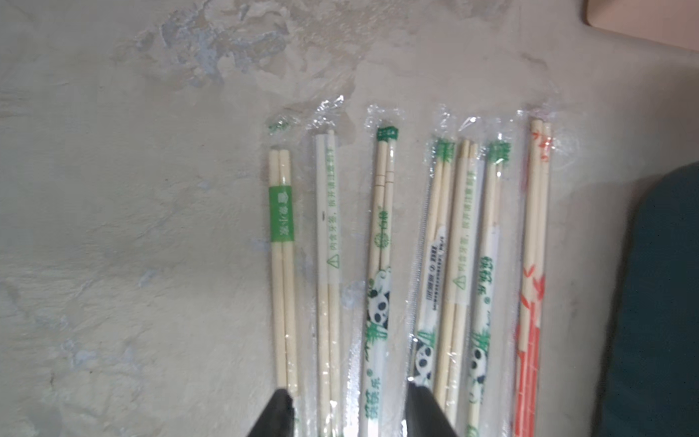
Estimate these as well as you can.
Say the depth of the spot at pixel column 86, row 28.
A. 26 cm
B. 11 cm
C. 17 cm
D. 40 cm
C
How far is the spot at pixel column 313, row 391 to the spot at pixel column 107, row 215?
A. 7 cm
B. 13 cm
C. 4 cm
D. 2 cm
B
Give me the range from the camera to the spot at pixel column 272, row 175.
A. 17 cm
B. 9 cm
A
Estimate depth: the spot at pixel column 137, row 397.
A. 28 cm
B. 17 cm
B
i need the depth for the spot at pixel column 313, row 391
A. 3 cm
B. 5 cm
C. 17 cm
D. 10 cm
C
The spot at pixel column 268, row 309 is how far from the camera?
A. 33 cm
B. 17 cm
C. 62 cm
B
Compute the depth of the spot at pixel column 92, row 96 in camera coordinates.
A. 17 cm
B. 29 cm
A
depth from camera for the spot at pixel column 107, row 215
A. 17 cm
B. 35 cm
A
